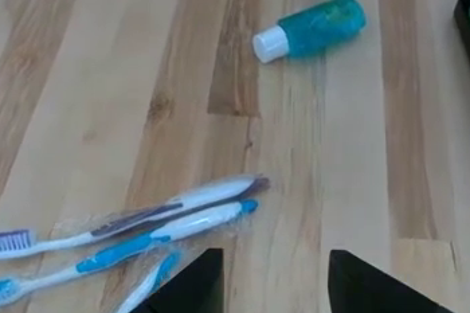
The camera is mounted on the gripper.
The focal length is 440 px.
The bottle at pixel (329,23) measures 0.033 meters across.
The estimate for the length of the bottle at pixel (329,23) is 0.093 meters.
